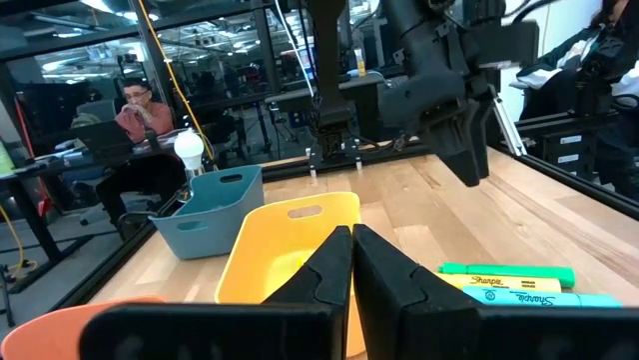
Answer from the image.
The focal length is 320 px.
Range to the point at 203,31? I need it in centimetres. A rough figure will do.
About 330 cm.
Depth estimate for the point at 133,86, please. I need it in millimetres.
It's about 2563 mm away.
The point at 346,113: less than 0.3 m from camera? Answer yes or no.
no
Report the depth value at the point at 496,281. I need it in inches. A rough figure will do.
12 in from the camera.
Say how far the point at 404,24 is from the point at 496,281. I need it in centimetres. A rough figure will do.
Approximately 27 cm.
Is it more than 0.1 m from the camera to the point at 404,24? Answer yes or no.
yes
